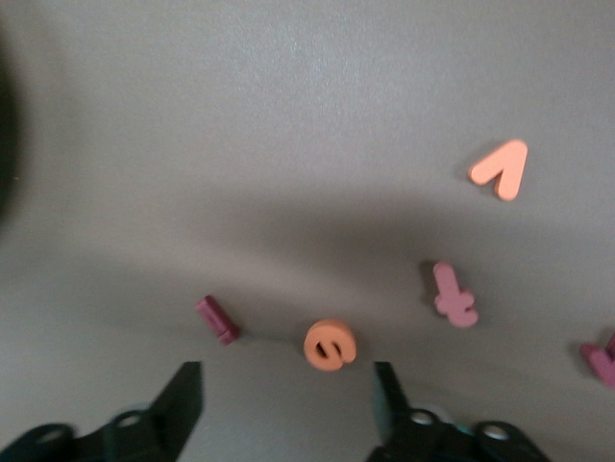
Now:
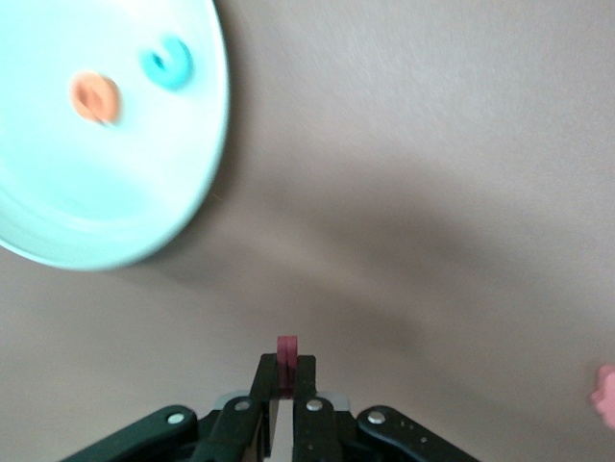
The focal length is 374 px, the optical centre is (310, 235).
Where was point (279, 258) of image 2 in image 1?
[90, 227]
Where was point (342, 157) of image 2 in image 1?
[117, 106]
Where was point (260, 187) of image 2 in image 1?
[51, 156]
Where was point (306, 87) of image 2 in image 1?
[61, 42]
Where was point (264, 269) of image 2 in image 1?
[80, 242]
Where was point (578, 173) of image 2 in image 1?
[337, 68]
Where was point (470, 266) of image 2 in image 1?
[270, 189]
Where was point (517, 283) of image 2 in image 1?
[320, 196]
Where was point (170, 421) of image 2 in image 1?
on the gripper
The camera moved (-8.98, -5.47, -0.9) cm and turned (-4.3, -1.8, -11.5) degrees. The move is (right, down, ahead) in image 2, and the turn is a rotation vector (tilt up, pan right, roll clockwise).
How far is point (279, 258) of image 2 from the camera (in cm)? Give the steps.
Match in image 1: (90, 227)
Lens distortion: small
With the camera's turn undone = (90, 227) rotated by (4.3, 1.8, 11.5) degrees = (112, 157)
Disparity in x = 112 - 279 = -167 px
Pixels from centre = 112 - 310 = -198 px
Depth = (focal length * move right - pixels from centre * move ahead) / disparity = (374 * (-8.98) - (-198) * (-0.9)) / (-167) = (-3358.52 - 178.2) / (-167) = -3536.72 / (-167) = 21.2 cm
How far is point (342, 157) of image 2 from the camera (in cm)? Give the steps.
Match in image 1: (117, 106)
Lens distortion: small
With the camera's turn undone = (117, 106) rotated by (4.3, 1.8, 11.5) degrees = (158, 40)
Disparity in x = 158 - 342 = -184 px
Pixels from centre = 158 - 310 = -152 px
Depth = (focal length * move right - pixels from centre * move ahead) / disparity = (374 * (-8.98) - (-152) * (-0.9)) / (-184) = (-3358.52 - 136.8) / (-184) = -3495.32 / (-184) = 19.0 cm
